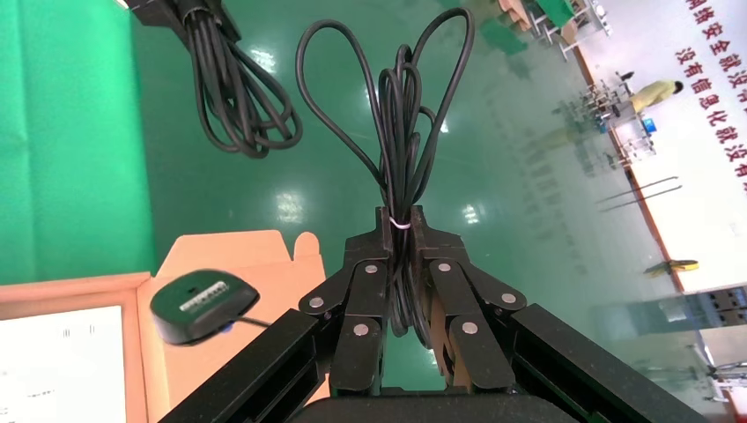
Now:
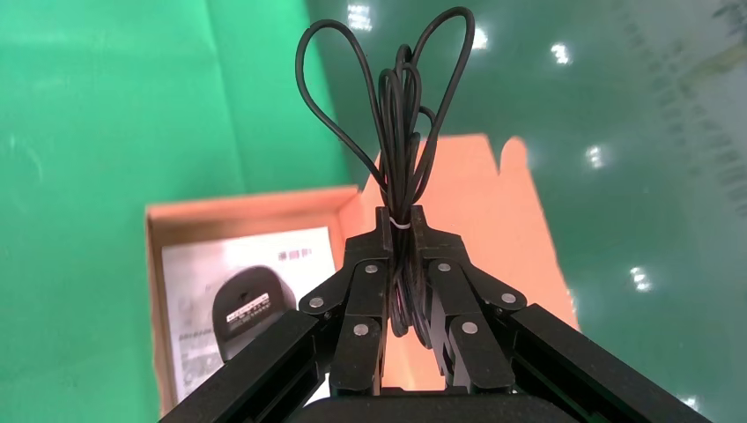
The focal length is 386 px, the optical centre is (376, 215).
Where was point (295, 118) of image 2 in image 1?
[106, 203]
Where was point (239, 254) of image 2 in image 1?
[16, 332]
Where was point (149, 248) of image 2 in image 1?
out of view
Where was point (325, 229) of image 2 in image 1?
[118, 307]
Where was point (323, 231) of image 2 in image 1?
[115, 309]
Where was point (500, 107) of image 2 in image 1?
[316, 197]
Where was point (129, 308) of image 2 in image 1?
out of view
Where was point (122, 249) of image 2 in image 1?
out of view
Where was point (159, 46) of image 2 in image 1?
out of view
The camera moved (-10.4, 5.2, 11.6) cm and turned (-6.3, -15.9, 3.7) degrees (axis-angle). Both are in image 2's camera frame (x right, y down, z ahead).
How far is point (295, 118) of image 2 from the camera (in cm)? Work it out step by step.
Match in image 1: (106, 203)
Lens distortion: small
Corrected for the turn = (106, 203) rotated by (6.3, 15.9, -3.7) degrees = (240, 177)
Disparity in y = 177 - 118 = 59 px
Pixels from centre = 177 - 215 = -38 px
Depth = (focal length * move down - pixels from centre * move ahead) / disparity = (386 * 5.2 - (-38) * 11.6) / 59 = (2007.2 - (-440.8)) / 59 = 2448 / 59 = 41.5 cm
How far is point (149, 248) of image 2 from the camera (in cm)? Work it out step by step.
Match in image 1: out of view, so can't triangulate
Estimated depth ~ 29.1 cm
